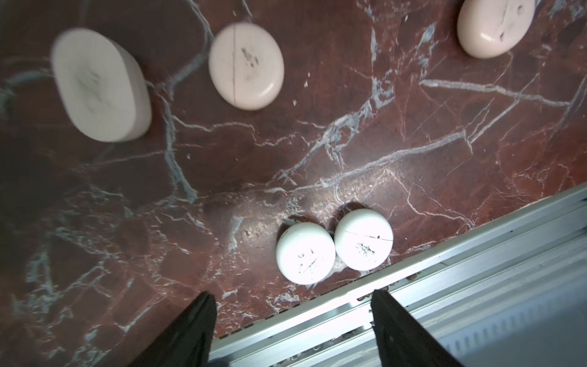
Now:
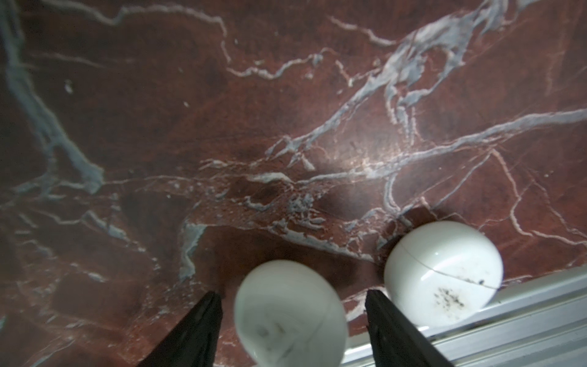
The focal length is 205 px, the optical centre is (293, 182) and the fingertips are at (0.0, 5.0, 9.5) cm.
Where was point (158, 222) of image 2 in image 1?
[220, 217]
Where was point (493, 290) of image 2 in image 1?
[393, 241]
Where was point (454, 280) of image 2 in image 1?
[363, 237]
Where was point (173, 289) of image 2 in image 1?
[224, 258]
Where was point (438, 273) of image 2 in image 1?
[353, 234]
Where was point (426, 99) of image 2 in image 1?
[345, 148]
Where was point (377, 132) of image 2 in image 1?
[324, 164]
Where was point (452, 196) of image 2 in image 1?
[371, 194]
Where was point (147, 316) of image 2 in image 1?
[209, 277]
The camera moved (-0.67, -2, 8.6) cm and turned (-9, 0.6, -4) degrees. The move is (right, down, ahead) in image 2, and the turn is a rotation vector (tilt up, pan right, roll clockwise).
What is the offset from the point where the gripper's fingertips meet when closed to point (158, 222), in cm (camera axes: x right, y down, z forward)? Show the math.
Same point in image 1: (220, 217)
Lens distortion: small
Without the rotation = (220, 217) rotated by (9, -0.6, 4) degrees = (217, 179)
Shift in x = 217 − 158 = 59 px
Pixels from centre = 217 − 293 = -76 px
Depth = (focal length × move right − pixels from centre × move ahead) ÷ shift = (205 × (-0.67) − (-76) × 8.6) ÷ 59 = (-137.35 − (-653.6)) ÷ 59 = 516.25 ÷ 59 = 8.8 cm
Right of the camera = (x − centre x) × depth ÷ focal length = (158 − 293) × 8.8 ÷ 205 = -5.8 cm
Down from the camera = (y − centre y) × depth ÷ focal length = (222 − 182) × 8.8 ÷ 205 = 1.7 cm
From the fingertips = (right, down, depth) − fingertips = (-5.8, 1.7, 8.8) − (0.0, 5.0, 9.5) = (-5.8, -3.3, -0.7) cm
Is that point where the fingertips would close? no
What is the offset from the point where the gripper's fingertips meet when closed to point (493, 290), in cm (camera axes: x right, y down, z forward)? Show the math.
Same point in image 1: (393, 241)
Lens distortion: small
Without the rotation = (393, 241) rotated by (9, -0.6, 4) degrees = (384, 214)
Shift in x = 384 − 493 = -109 px
Pixels from centre = 384 − 293 = 91 px
Depth = (focal length × move right − pixels from centre × move ahead) ÷ shift = (205 × (-0.67) − 91 × 8.6) ÷ (-109) = (-137.35 − 782.6) ÷ (-109) = -919.95 ÷ (-109) = 8.4 cm
Right of the camera ≈ 8.3 cm
Down from the camera ≈ 4.2 cm
From the fingertips = (right, down, depth) − fingertips = (8.3, 4.2, 8.4) − (0.0, 5.0, 9.5) = (8.3, -0.8, -1.1) cm
Is that point where the fingertips would close? no
